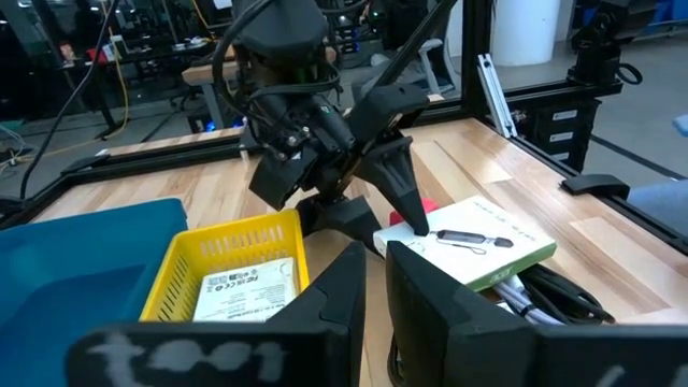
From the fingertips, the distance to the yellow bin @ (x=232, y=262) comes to 0.240 m.
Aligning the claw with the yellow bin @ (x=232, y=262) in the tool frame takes 0.115 m left and 0.110 m down.
